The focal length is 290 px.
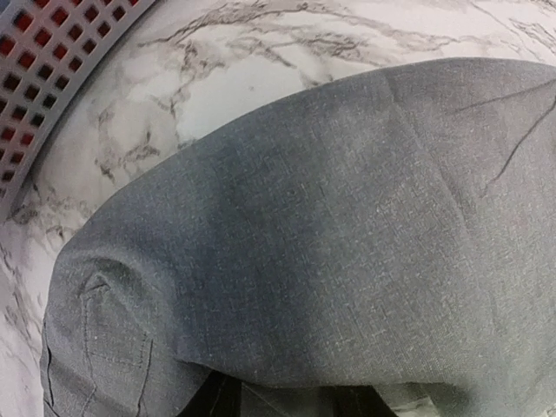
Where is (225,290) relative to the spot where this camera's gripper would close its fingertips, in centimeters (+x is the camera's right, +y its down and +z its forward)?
(-2.0, -2.8, 0.0)

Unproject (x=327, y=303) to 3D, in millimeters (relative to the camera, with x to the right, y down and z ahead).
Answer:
(14, 28, 90)

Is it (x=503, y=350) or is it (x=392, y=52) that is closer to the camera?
(x=503, y=350)

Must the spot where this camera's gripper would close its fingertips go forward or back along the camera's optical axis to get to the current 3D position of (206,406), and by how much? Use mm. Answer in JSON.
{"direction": "back", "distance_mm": 32}

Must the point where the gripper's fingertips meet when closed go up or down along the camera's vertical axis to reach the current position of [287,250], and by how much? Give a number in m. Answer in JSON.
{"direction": "up", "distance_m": 0.041}

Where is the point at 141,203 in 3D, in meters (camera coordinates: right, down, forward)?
(-0.055, -0.004, 0.104)

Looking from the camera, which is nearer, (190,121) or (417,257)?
(417,257)

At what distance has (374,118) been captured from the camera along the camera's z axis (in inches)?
4.05

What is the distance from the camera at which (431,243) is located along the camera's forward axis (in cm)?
9.3

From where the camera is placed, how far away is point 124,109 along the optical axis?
118 mm

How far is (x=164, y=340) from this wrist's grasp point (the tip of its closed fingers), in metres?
0.045

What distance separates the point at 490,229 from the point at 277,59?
111mm

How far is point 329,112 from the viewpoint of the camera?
0.343 ft

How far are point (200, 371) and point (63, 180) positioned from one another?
11.2 cm

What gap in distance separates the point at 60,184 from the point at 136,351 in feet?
0.296

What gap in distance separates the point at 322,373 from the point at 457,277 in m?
0.057

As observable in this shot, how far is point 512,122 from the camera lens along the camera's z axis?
99mm

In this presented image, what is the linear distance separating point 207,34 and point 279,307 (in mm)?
124

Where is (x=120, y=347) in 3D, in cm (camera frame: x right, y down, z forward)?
(-6.6, 5.4, 9.8)

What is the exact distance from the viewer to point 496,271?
0.092 meters

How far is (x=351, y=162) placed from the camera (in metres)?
0.102

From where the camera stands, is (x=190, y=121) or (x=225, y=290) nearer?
(x=225, y=290)

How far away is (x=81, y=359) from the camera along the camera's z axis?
0.099 m

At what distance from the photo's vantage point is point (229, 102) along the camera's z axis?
0.369 ft
